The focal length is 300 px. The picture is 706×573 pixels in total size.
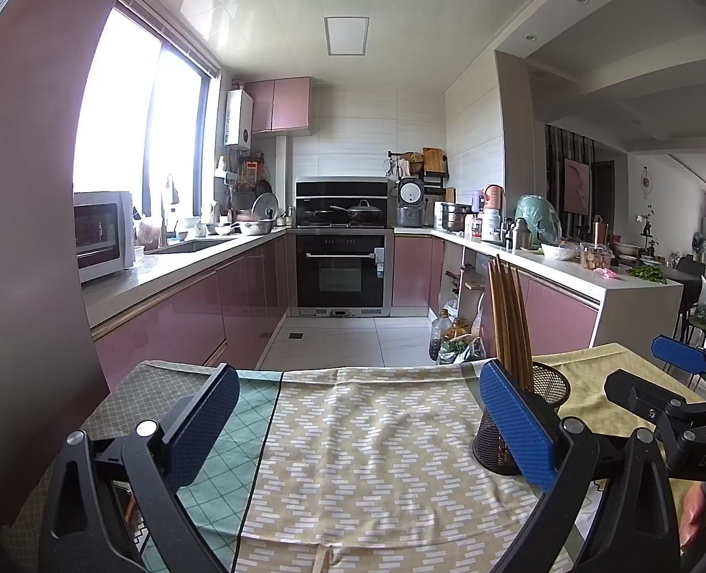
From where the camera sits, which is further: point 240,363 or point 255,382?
point 240,363

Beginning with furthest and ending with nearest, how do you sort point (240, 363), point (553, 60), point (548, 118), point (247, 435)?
1. point (548, 118)
2. point (553, 60)
3. point (240, 363)
4. point (247, 435)

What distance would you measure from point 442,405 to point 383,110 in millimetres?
3075

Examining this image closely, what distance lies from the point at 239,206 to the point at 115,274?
6.408 ft

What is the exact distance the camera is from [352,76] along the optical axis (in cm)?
238.1

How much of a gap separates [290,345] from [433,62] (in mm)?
2638

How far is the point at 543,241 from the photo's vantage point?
60.64 inches

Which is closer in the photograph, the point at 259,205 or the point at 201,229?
the point at 201,229

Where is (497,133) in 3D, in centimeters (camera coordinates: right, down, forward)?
(101.2, -107.7, 172.1)

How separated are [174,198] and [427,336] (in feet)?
6.540

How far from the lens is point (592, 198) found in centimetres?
291.9

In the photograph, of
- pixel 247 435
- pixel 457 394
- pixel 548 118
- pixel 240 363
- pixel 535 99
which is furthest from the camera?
pixel 548 118

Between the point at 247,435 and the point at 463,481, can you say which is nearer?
the point at 463,481

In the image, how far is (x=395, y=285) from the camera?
2.609 metres

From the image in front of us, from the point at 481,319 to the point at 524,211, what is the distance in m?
0.737

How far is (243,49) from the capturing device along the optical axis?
5.577 feet

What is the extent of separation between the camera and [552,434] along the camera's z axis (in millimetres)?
61

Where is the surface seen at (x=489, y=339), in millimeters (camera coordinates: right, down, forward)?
(733, 287, 1472)

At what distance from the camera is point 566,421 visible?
0.207ft

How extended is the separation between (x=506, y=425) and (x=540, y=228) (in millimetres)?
1853

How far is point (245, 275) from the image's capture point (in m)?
1.525

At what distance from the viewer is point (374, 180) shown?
2.777 meters

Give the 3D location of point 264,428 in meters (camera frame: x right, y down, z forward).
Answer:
(-0.108, 0.172, 0.319)
